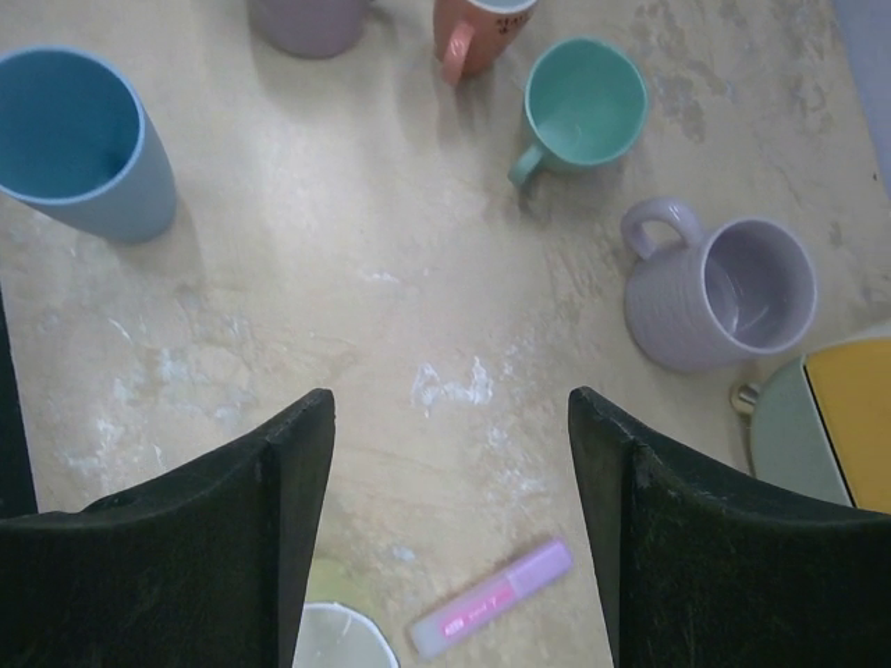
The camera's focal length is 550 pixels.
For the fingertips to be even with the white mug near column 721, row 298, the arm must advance 0.202 meters.
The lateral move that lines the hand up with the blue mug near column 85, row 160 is 0.218 meters left.
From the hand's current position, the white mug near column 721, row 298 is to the right.
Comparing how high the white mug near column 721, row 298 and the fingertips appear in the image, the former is higher.
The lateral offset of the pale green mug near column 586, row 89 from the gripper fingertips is 0.098 meters right.
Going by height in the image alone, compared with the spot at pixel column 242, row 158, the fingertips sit lower.
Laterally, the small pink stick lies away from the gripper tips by 0.005 meters right.
